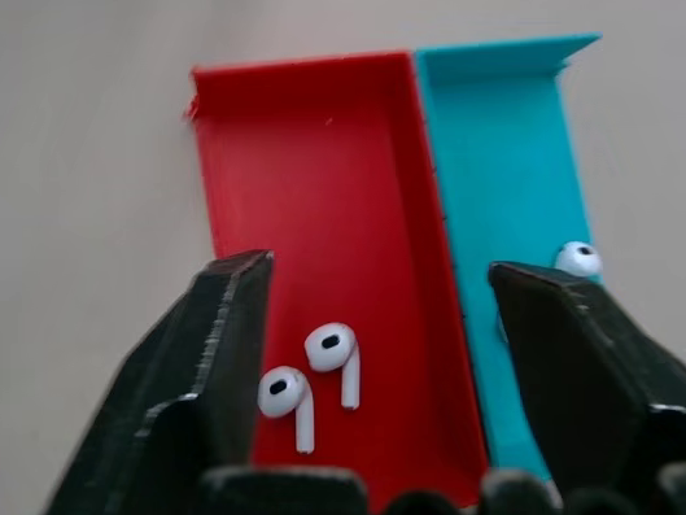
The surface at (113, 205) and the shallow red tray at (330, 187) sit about 3.0 inches from each other.
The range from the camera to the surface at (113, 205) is 6.9 inches.
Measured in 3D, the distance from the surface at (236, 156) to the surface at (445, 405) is 4.7 inches.
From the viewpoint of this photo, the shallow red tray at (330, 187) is 7.6 inches away.
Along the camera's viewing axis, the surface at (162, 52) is 7.1 inches out.
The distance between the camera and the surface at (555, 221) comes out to 8.2 inches.
